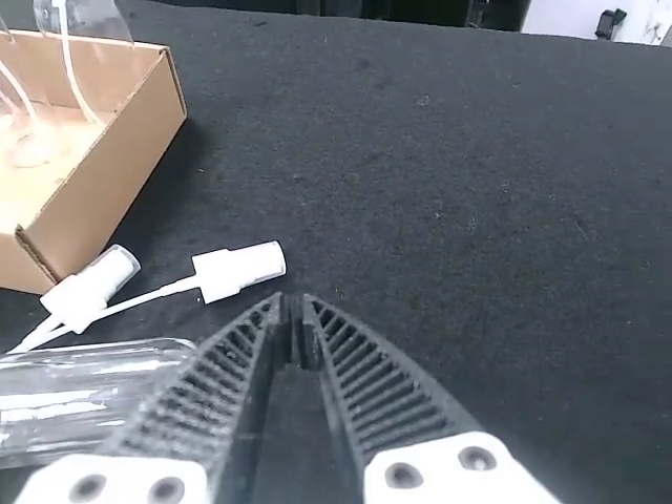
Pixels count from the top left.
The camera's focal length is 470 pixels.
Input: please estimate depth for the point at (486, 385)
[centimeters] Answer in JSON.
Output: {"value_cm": 20.0}
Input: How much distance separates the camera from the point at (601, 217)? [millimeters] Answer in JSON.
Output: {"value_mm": 255}
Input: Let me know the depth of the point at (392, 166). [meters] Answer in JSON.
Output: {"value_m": 0.282}
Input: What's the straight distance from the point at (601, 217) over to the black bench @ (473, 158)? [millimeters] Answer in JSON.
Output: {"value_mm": 78}
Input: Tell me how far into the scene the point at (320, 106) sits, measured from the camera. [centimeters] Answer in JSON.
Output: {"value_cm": 31.8}
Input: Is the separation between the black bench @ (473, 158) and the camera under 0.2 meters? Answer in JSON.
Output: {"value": false}
